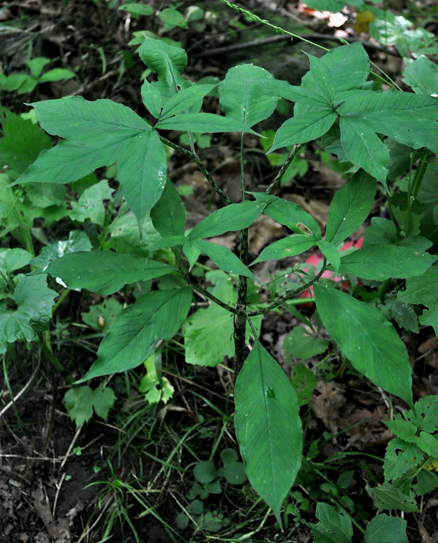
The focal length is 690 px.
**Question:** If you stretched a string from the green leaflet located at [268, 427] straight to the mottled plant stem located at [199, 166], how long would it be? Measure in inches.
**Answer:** 8.0 inches

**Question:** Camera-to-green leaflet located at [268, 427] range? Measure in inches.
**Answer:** 19.2 inches

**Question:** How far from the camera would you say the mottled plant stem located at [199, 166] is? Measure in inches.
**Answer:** 20.8 inches

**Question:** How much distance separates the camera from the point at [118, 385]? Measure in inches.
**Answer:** 28.6 inches

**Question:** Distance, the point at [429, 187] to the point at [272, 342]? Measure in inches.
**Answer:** 9.8 inches

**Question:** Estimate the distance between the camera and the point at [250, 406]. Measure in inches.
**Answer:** 19.5 inches

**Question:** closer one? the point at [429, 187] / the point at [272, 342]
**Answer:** the point at [429, 187]

